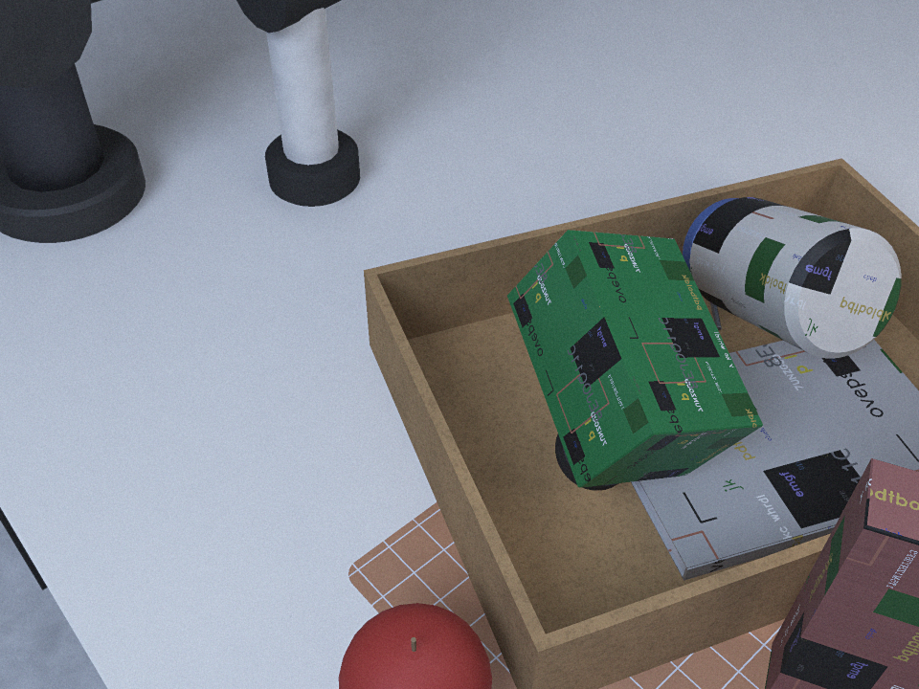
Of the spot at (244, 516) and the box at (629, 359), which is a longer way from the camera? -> spot at (244, 516)
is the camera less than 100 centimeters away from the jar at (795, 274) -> Yes.
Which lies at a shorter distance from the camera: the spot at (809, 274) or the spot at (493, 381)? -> spot at (809, 274)
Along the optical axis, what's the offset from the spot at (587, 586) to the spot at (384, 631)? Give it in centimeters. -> -9.3
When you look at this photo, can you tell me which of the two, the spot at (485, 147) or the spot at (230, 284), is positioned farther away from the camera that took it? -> spot at (485, 147)
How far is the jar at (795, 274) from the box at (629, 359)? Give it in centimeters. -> 14.2
